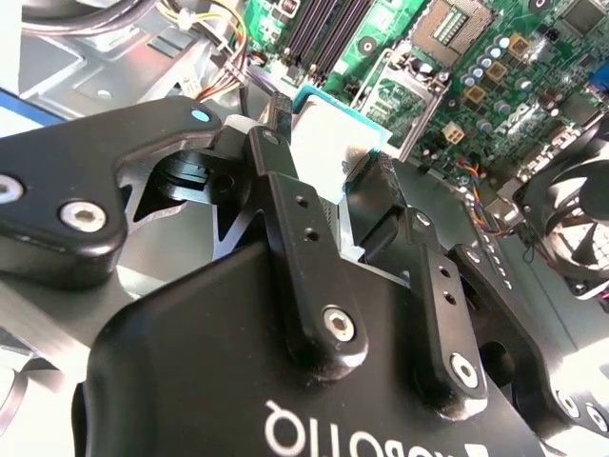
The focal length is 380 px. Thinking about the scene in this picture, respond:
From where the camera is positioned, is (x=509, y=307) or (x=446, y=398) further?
(x=509, y=307)

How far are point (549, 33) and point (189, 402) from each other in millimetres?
286

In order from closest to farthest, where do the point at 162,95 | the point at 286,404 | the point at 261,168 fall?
the point at 286,404 → the point at 261,168 → the point at 162,95

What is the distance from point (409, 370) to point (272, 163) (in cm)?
6.3

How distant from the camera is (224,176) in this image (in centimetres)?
11.3

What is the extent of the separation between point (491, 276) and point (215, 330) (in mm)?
95

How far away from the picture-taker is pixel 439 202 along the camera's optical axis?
0.990 ft

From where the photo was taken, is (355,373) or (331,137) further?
(331,137)

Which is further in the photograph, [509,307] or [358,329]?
[509,307]

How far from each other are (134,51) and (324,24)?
117 mm

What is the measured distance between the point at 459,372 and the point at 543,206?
0.214 metres

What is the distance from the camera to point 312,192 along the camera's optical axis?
0.099 metres

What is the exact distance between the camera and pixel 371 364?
0.242 feet

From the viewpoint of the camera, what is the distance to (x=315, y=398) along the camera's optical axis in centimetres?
6.3

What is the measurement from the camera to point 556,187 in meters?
0.240

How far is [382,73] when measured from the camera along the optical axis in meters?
0.251

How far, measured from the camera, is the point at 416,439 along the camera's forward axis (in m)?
0.066

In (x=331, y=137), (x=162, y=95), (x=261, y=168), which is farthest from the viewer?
(x=162, y=95)

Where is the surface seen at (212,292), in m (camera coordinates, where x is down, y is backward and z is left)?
(0.012, -0.069, 0.016)

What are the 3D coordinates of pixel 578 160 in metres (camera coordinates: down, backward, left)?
(-0.043, -0.237, -0.175)

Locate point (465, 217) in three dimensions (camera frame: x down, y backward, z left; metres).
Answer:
(-0.008, -0.302, -0.131)

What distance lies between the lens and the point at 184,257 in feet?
0.831

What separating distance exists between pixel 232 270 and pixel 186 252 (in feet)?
0.633
